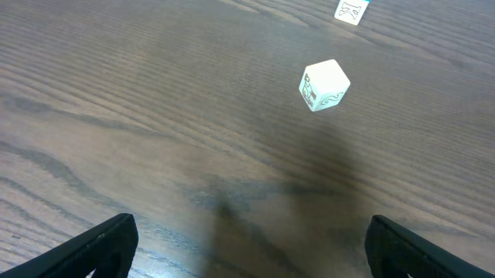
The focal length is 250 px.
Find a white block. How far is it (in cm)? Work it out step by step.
Location: (326, 83)
Edges: (302, 96), (343, 73)
Apparent span = √((343 − 302)² + (96 − 73)²) = 47 px
Physical span ≈ 4.0 cm
Distance from the camera = focal length × physical span / apparent span = 250 × 4.0 / 47 = 21.3 cm
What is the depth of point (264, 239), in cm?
18.0
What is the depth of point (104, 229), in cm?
7.8
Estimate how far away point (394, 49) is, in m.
0.27
